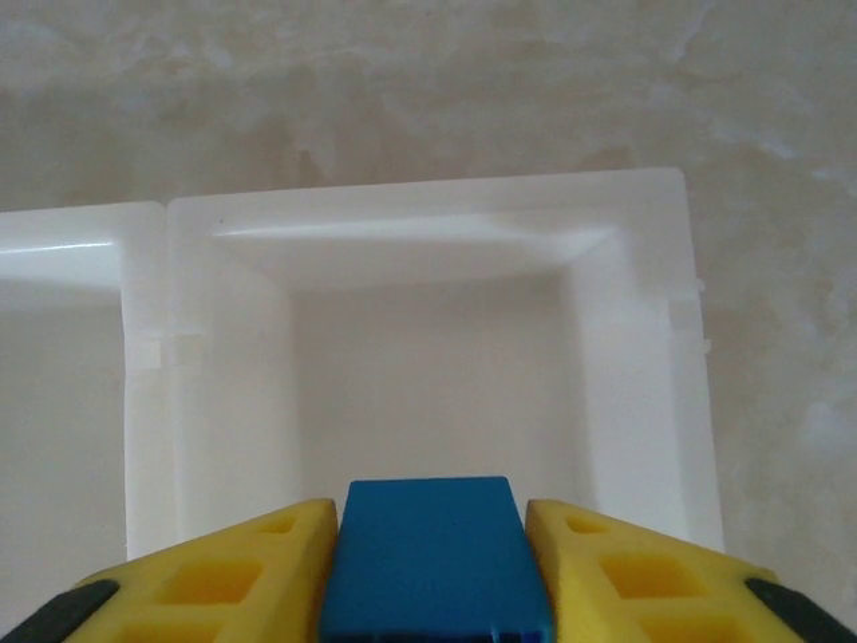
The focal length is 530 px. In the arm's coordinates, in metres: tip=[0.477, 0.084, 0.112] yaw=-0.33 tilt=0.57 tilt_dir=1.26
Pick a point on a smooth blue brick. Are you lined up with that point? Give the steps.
Smooth blue brick: pixel (431, 556)
Going straight down, the gripper lands at: (432, 526)
Offset right in the image: about 0.000 m
Offset up in the image: about -0.002 m
Image right, in the arm's axes = (cos(yaw), sin(yaw)) = (cos(-0.33), sin(-0.33)) = (0.946, -0.324)
Image up, in the arm's axes = (-sin(yaw), cos(yaw)) = (0.324, 0.946)
Move = offset right * image right + offset up * image up = 0.000 * (0.946, -0.324) + (-0.002) * (0.324, 0.946) = (-0.001, -0.002) m
Goal = tip + move = (0.477, 0.084) + (-0.001, -0.002) = (0.476, 0.082) m
Length of the move = sqrt((-0.001)^2 + (-0.002)^2) = 0.002 m
Lined up (within 0.02 m)? 0.002 < 0.02, so yes
